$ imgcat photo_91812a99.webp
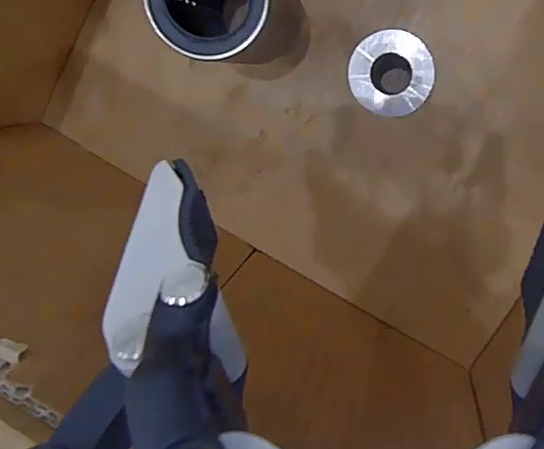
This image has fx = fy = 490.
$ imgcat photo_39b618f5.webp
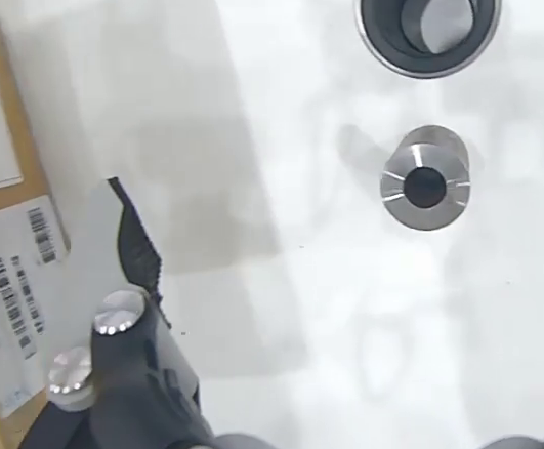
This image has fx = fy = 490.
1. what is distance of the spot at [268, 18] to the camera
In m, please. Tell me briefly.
Estimated at 0.245 m.
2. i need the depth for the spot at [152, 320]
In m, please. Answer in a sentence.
It's 0.094 m away.
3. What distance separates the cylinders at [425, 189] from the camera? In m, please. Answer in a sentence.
The cylinders at [425, 189] sit about 0.194 m away.
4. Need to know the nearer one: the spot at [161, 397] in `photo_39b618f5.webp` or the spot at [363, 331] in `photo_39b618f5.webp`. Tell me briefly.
the spot at [161, 397] in `photo_39b618f5.webp`
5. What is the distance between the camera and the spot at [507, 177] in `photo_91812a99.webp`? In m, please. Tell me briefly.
Depth: 0.243 m.
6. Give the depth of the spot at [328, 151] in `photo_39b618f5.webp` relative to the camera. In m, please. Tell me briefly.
0.257 m.
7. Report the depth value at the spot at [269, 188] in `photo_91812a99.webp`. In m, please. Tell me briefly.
Looks like 0.281 m.
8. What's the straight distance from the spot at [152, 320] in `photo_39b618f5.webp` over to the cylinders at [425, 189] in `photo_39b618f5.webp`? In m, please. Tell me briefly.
Estimated: 0.132 m.
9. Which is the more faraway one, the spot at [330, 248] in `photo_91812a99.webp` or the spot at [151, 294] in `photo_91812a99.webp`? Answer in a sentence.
I'd go with the spot at [330, 248] in `photo_91812a99.webp`.
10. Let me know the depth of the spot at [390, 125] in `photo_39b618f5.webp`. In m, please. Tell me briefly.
0.239 m from the camera.
